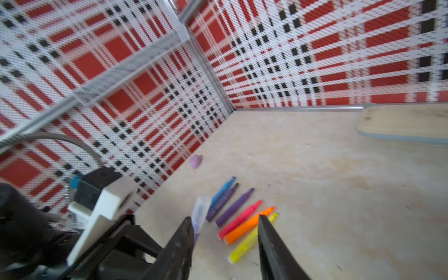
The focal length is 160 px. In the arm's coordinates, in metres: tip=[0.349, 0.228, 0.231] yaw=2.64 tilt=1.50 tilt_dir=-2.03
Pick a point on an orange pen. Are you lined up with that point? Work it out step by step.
Orange pen: pixel (251, 223)
Going straight down, the gripper lands: below the picture
Gap right in the picture ≈ -0.058 m
Gap up in the picture ≈ 0.141 m
Picture right, in the arm's axes = (cos(yaw), sin(yaw)) = (cos(2.64), sin(2.64)) = (-0.877, 0.481)
Picture up, in the arm's axes = (-sin(yaw), cos(yaw)) = (-0.481, -0.877)
Move = gap right · picture right + gap up · picture up = -0.058 · (-0.877, 0.481) + 0.141 · (-0.481, -0.877) = (-0.017, -0.152) m
Target = tip + move = (0.349, 0.228) + (-0.017, -0.152) = (0.332, 0.076) m
Distance to move = √((-0.017)² + (-0.152)²) = 0.153 m
Lined up (within 0.02 m)? 0.153 ≥ 0.02, so no
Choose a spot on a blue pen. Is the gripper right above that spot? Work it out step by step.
Blue pen: pixel (229, 183)
Going straight down, the gripper lands: below the picture
Gap right in the picture ≈ -0.108 m
Gap up in the picture ≈ 0.269 m
Picture right, in the arm's axes = (cos(yaw), sin(yaw)) = (cos(2.64), sin(2.64)) = (-0.877, 0.481)
Picture up, in the arm's axes = (-sin(yaw), cos(yaw)) = (-0.481, -0.877)
Move = gap right · picture right + gap up · picture up = -0.108 · (-0.877, 0.481) + 0.269 · (-0.481, -0.877) = (-0.035, -0.288) m
Target = tip + move = (0.349, 0.228) + (-0.035, -0.288) = (0.314, -0.060) m
Distance to move = √((-0.035)² + (-0.288)²) = 0.290 m
Lined up (within 0.02 m)? 0.290 ≥ 0.02, so no
